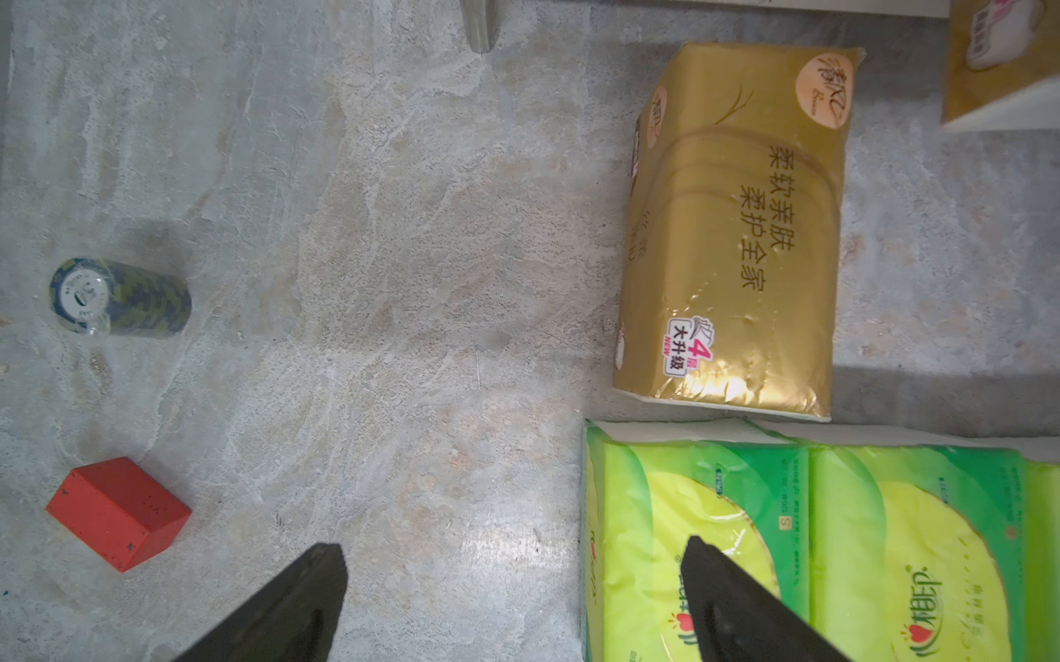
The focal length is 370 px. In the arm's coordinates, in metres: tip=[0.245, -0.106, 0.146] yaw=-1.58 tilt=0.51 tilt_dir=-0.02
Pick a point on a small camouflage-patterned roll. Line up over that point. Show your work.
Small camouflage-patterned roll: pixel (108, 297)
Spot straight below the gripper: (516, 438)
Offset right in the picture ~ -0.213 m
Offset up in the picture ~ 0.078 m
Picture right, in the arm's axes = (cos(yaw), sin(yaw)) = (cos(-1.58), sin(-1.58)) = (-0.009, -1.000)
Picture up, in the arm's axes = (-sin(yaw), cos(yaw)) = (1.000, -0.009)
Move = offset right * picture right + offset up * picture up = -0.213 * (-0.009, -1.000) + 0.078 * (1.000, -0.009) = (0.080, 0.212) m
New position = tip + move = (0.245, -0.106) + (0.080, 0.212) = (0.325, 0.106) m
Distance to move = sqrt(0.080**2 + 0.212**2) = 0.227 m
Lined up to begin with (within 0.02 m)? 0.227 >= 0.02, so no
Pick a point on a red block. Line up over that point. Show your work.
Red block: pixel (119, 511)
Spot straight below the gripper: (516, 438)
Offset right in the picture ~ -0.224 m
Offset up in the picture ~ -0.033 m
Picture right, in the arm's axes = (cos(yaw), sin(yaw)) = (cos(-1.58), sin(-1.58)) = (-0.009, -1.000)
Picture up, in the arm's axes = (-sin(yaw), cos(yaw)) = (1.000, -0.009)
Move = offset right * picture right + offset up * picture up = -0.224 * (-0.009, -1.000) + (-0.033) * (1.000, -0.009) = (-0.031, 0.224) m
New position = tip + move = (0.245, -0.106) + (-0.031, 0.224) = (0.214, 0.118) m
Distance to move = sqrt((-0.031)**2 + 0.224**2) = 0.226 m
Lined up to begin with (within 0.02 m)? 0.226 >= 0.02, so no
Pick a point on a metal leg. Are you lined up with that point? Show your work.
Metal leg: pixel (480, 35)
Spot straight below the gripper: (516, 438)
Offset right in the picture ~ -0.020 m
Offset up in the picture ~ 0.230 m
Picture right, in the arm's axes = (cos(yaw), sin(yaw)) = (cos(-1.58), sin(-1.58)) = (-0.009, -1.000)
Picture up, in the arm's axes = (-sin(yaw), cos(yaw)) = (1.000, -0.009)
Move = offset right * picture right + offset up * picture up = -0.020 * (-0.009, -1.000) + 0.230 * (1.000, -0.009) = (0.230, 0.018) m
New position = tip + move = (0.245, -0.106) + (0.230, 0.018) = (0.475, -0.088) m
Distance to move = sqrt(0.230**2 + 0.018**2) = 0.231 m
Lined up (within 0.02 m)? 0.231 >= 0.02, so no
